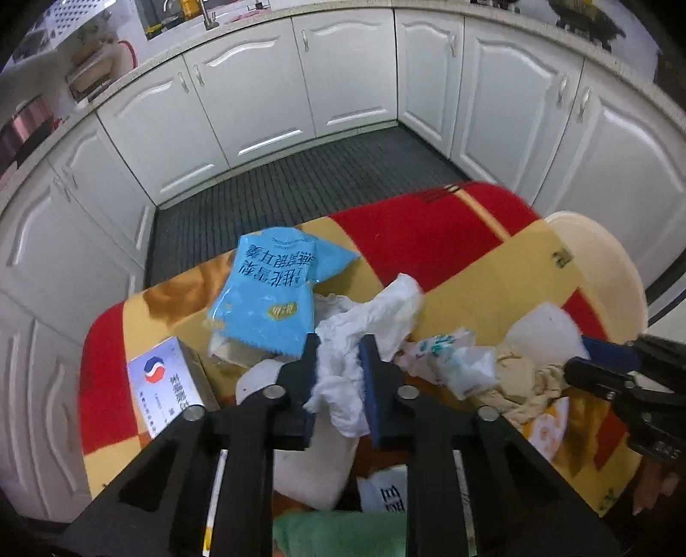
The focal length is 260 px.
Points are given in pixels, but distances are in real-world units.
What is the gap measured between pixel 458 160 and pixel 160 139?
1.31m

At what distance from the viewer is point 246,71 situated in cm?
78.2

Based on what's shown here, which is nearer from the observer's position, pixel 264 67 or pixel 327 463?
pixel 327 463

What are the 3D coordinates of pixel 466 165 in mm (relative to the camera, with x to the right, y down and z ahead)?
(518, -471, 916)

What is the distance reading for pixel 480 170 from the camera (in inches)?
33.52

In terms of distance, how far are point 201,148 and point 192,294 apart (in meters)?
1.11

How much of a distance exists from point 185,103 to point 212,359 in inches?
44.85

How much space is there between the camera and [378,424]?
0.07m

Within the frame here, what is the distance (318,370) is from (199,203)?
51.00 inches

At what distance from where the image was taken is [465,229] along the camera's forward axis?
0.721 feet

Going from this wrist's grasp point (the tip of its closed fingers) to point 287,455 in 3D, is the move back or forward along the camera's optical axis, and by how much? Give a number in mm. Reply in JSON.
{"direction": "back", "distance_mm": 27}

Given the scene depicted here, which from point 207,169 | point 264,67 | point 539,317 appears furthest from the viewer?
point 207,169

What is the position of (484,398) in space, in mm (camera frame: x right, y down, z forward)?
(75, 61, 112)

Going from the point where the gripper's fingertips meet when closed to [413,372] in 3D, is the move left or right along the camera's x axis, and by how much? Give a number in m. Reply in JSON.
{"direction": "right", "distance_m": 0.044}

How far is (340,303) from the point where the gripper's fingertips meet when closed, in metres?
0.03

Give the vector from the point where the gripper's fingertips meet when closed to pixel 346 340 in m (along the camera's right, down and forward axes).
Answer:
(0.003, -0.007, -0.011)

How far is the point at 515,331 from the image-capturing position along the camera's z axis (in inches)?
5.27

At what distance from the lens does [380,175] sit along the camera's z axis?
1058 millimetres

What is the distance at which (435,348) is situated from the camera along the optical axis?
0.415ft

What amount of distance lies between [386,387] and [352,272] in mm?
133

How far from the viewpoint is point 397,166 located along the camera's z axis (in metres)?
1.08

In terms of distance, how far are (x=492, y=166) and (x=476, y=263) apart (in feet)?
2.71

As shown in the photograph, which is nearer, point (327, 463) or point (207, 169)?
point (327, 463)

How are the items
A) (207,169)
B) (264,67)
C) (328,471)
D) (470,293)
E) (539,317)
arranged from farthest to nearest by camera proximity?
(207,169) > (264,67) > (470,293) > (539,317) > (328,471)

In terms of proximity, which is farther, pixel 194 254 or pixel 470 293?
pixel 194 254

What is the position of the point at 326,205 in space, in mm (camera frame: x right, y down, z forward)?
(-52, -294, 1001)

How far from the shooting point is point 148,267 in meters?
0.92
